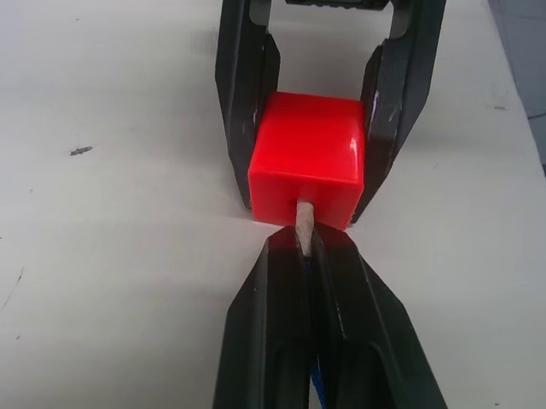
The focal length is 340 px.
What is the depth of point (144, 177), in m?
0.12
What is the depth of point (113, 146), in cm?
12.7
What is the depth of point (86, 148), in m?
0.13
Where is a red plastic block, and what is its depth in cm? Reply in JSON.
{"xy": [308, 157], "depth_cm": 8.8}
